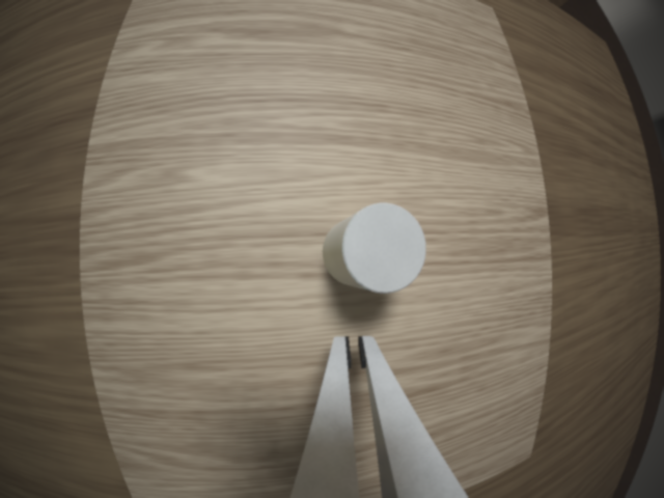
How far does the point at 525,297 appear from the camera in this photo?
186mm

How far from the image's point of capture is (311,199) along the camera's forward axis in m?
0.158

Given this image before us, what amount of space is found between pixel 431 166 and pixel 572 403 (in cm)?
26.5

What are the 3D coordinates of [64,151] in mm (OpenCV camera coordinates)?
(-166, -60, 129)

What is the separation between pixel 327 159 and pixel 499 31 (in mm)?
228

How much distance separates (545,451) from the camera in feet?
0.630

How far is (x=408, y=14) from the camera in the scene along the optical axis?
0.181 metres

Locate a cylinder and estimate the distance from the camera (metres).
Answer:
(376,249), 0.116 metres

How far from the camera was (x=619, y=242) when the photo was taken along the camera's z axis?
22.6 centimetres

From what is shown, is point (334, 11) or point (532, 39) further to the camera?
point (532, 39)

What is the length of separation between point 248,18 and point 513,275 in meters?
0.253

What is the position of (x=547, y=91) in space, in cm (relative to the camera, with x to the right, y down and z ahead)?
(20.6, -15.0, 21.0)

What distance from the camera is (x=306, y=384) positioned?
153mm

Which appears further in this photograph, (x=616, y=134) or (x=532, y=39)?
(x=616, y=134)

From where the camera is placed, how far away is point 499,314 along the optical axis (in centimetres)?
18.0

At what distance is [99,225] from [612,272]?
17.08 inches

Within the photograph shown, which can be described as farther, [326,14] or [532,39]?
[532,39]

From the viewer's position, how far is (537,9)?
0.746 ft
